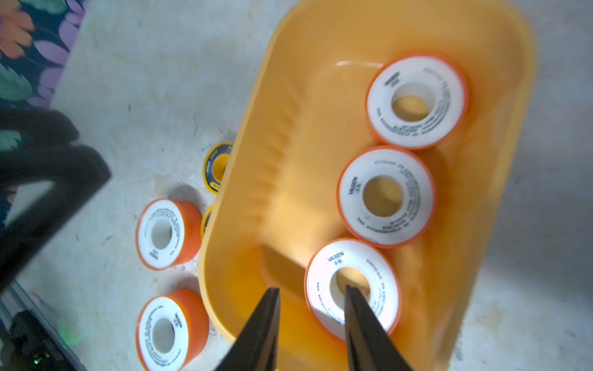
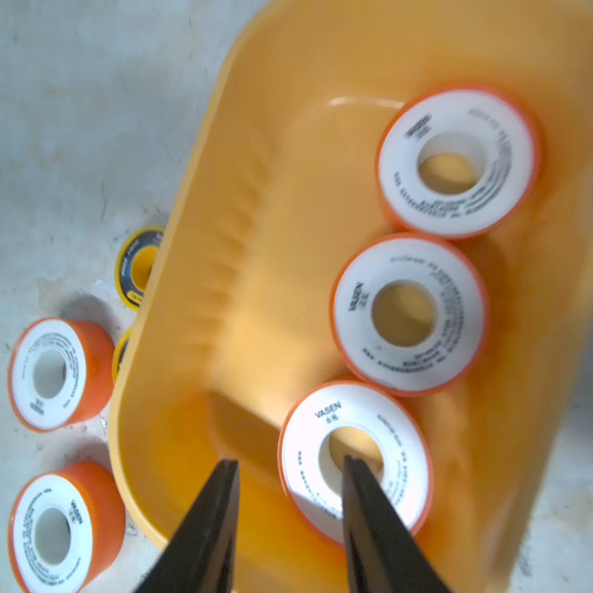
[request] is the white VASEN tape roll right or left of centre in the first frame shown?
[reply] Right.
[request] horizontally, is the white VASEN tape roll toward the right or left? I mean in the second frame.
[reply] Right.
